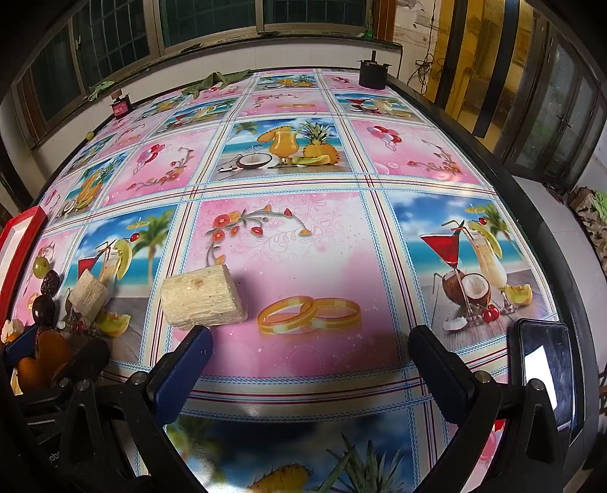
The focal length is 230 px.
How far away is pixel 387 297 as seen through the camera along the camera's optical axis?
0.125m

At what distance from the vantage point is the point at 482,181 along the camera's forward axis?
19.7 centimetres

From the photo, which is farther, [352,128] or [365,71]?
[365,71]

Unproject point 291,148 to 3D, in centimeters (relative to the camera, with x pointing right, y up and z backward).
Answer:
(-1.9, 11.2, -21.2)

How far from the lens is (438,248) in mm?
145

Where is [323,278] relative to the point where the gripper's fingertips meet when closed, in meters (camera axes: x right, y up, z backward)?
(0.007, 0.027, -0.004)

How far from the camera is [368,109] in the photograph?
28.8 centimetres

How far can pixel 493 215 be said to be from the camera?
16.6 centimetres

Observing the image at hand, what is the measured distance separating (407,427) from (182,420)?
11.2 cm

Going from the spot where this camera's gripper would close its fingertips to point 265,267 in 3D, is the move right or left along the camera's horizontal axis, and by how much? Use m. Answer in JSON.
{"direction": "left", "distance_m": 0.027}

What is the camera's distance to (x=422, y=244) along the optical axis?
0.147m

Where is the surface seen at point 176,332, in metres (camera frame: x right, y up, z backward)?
(-0.076, -0.040, -0.112)

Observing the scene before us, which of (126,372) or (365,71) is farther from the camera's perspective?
(365,71)

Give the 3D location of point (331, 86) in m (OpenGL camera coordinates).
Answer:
(0.043, 0.347, -0.367)

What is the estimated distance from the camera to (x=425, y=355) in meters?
0.087

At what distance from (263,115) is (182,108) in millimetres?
221

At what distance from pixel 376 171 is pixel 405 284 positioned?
113 mm

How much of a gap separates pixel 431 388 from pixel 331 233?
0.109 meters

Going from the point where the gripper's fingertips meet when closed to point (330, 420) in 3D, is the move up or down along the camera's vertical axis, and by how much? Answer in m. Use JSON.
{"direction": "down", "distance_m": 0.037}

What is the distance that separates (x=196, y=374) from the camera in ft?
0.282

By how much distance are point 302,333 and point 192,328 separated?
55 mm

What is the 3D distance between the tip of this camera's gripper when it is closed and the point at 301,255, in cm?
4.2

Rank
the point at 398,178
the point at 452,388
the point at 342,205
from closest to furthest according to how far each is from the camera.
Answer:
the point at 452,388, the point at 342,205, the point at 398,178

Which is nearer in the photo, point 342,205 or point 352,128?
point 342,205

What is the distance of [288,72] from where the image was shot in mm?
430

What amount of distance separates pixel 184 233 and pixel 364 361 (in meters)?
0.146

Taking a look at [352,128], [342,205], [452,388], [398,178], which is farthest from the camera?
[352,128]
